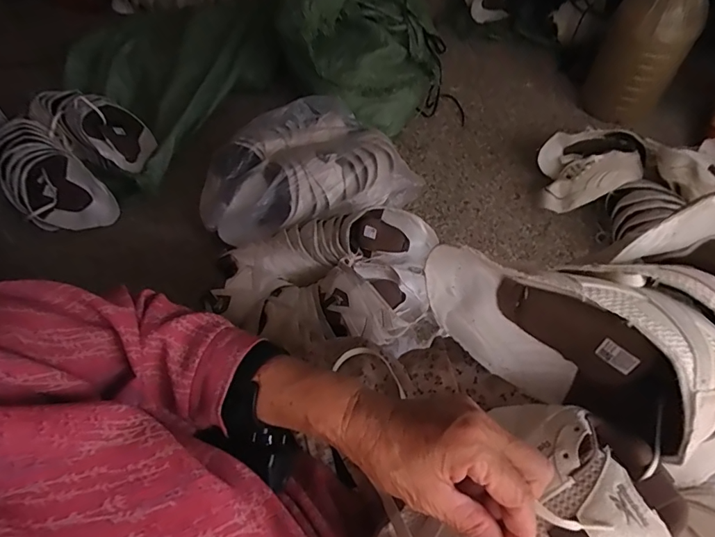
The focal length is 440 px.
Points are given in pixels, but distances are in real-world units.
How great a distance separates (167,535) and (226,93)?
43.02 inches

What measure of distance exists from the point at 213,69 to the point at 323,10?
298 mm

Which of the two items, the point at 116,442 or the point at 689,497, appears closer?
the point at 116,442

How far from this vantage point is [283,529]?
10.59 inches

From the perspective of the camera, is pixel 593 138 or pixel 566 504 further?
pixel 593 138

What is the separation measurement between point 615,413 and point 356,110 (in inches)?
35.32

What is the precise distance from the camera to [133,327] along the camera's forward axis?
0.988 ft

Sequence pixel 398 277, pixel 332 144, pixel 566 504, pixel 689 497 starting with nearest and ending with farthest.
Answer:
pixel 566 504 → pixel 689 497 → pixel 398 277 → pixel 332 144

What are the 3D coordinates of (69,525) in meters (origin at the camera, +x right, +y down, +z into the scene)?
(-0.123, 0.110, 0.186)

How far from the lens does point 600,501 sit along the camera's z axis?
261 mm

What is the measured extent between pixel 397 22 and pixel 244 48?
38.9 cm

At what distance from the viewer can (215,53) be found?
3.509 ft

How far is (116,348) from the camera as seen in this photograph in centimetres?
29.9

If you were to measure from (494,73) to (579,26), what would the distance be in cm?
26.7

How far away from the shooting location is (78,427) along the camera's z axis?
0.211m

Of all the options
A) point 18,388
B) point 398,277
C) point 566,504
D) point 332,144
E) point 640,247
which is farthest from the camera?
point 332,144

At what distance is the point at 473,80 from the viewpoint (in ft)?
4.345

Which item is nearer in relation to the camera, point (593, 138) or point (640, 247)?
point (640, 247)

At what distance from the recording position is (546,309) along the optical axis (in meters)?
0.345

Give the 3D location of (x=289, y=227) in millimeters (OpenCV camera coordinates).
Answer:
(-141, -85, 904)

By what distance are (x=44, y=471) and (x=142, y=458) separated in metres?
0.042

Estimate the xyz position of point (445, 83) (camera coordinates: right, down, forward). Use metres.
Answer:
(0.259, -0.544, 1.293)

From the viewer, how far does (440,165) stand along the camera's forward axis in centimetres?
115.2
